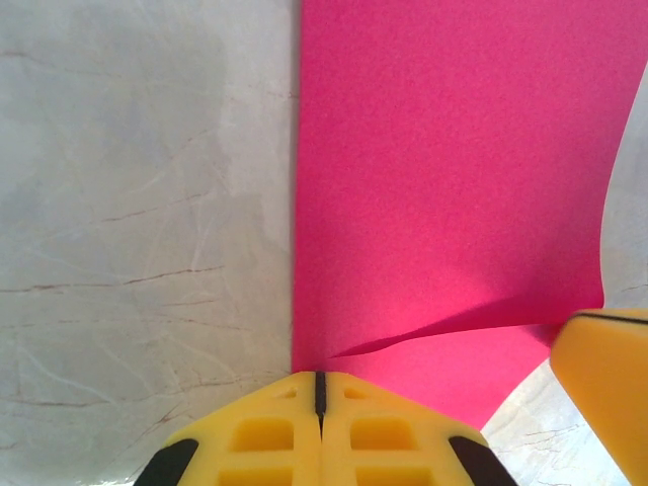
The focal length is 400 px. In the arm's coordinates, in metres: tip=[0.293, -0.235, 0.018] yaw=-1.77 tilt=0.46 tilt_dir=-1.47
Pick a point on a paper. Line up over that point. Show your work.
Paper: pixel (462, 122)
Where the gripper would land: (318, 389)
Offset right in the image ≈ 0.035 m
Offset up in the image ≈ 0.060 m
Image right, in the arm's axes = (cos(yaw), sin(yaw)) = (cos(-1.77), sin(-1.77)) = (-0.198, -0.980)
Image up, in the arm's axes = (-sin(yaw), cos(yaw)) = (0.980, -0.198)
Move = offset right * image right + offset up * image up = 0.035 * (-0.198, -0.980) + 0.060 * (0.980, -0.198) = (0.052, -0.046) m
Target = tip + move = (0.293, -0.235) + (0.052, -0.046) = (0.345, -0.281) m
Distance to move = sqrt(0.052^2 + (-0.046)^2) = 0.069 m
Lined up before moving (within 0.02 m)? 0.069 >= 0.02, so no
